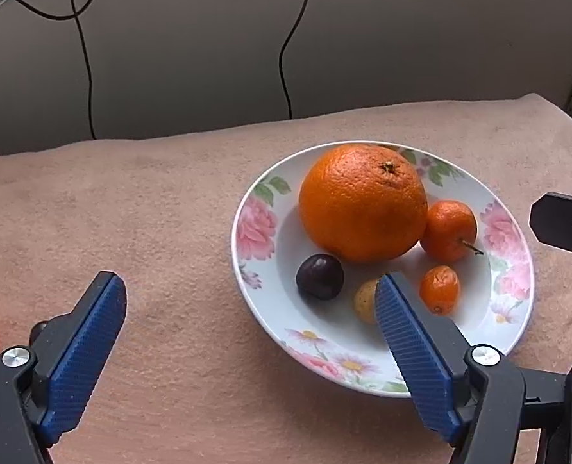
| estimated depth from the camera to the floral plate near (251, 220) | 0.22 m. |
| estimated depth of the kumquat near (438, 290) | 0.20 m. |
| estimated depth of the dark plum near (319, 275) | 0.21 m. |
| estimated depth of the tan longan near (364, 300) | 0.20 m. |
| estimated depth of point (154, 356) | 0.19 m. |
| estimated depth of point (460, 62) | 0.51 m. |
